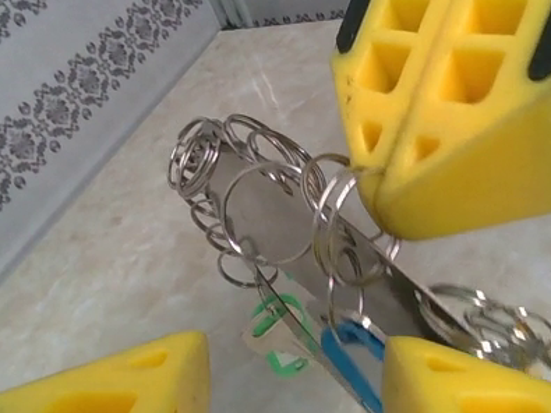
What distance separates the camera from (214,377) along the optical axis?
395 millimetres

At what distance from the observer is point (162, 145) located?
2.104 ft

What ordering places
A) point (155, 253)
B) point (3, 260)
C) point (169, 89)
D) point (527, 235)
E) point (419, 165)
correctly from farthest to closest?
point (169, 89)
point (3, 260)
point (155, 253)
point (527, 235)
point (419, 165)

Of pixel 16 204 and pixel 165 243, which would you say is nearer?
pixel 165 243

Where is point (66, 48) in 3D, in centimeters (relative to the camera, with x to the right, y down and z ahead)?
(-24.9, -18.8, 64.5)

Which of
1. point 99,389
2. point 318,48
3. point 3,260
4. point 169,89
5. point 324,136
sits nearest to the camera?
point 99,389

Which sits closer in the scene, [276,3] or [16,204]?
[16,204]

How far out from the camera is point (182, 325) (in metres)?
0.439

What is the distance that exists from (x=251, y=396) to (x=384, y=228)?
0.295 metres

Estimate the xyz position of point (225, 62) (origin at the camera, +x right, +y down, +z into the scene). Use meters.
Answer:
(-0.068, -0.198, 0.739)

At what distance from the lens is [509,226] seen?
39.0cm

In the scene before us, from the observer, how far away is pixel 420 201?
0.101 metres

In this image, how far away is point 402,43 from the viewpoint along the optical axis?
10.6 centimetres

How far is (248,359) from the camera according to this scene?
397 mm

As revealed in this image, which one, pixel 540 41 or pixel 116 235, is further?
pixel 116 235

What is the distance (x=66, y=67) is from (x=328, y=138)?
1.100ft

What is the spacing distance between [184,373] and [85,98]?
2.143 ft

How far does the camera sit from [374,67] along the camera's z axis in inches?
4.48

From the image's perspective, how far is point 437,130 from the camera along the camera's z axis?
0.096 meters

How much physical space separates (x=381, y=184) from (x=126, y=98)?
674mm

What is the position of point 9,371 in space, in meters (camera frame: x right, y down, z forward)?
(-0.221, 0.137, 0.473)

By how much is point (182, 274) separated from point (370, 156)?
0.392 meters

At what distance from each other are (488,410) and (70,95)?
2.170 ft
